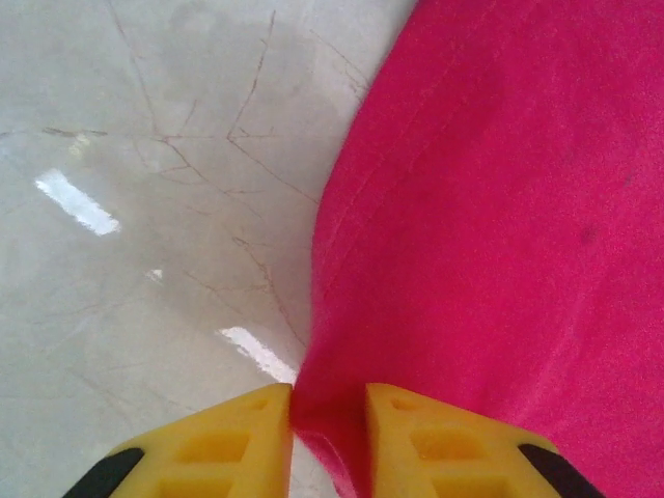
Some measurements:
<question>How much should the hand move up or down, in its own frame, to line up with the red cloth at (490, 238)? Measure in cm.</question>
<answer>up by 2.7</answer>
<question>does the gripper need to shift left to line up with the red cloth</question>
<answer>no</answer>
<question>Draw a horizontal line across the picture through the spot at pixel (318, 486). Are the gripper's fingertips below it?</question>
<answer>no</answer>
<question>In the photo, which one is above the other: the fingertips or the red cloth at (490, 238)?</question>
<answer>the red cloth at (490, 238)</answer>
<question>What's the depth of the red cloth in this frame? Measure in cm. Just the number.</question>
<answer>10.9</answer>
